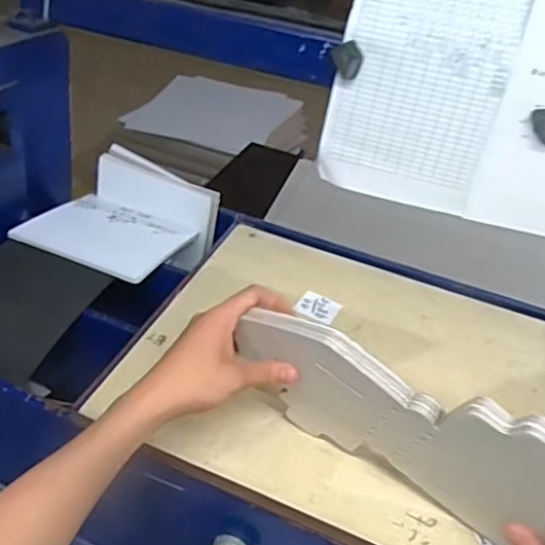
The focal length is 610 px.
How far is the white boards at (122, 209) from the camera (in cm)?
88.5
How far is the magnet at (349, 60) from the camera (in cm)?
70.8
